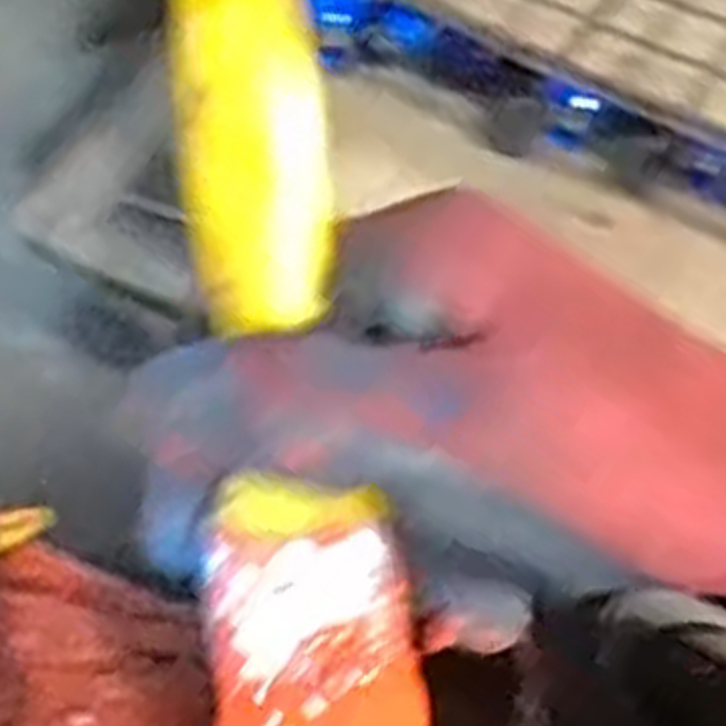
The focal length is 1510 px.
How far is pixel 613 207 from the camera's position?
0.881m

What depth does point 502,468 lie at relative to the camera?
0.259 metres

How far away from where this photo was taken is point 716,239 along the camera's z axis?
877 millimetres

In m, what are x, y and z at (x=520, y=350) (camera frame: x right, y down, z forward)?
(0.027, -0.002, 0.266)

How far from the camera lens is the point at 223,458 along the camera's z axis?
0.859ft

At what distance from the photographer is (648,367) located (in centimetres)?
27.3

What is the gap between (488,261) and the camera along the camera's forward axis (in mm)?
277

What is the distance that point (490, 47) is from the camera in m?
0.829

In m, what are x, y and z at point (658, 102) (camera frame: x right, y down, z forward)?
(0.155, -0.138, 0.811)

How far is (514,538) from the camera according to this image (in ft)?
0.867

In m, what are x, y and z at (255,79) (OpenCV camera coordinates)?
(-0.019, -0.050, 0.271)

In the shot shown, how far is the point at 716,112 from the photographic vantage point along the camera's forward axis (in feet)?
2.633
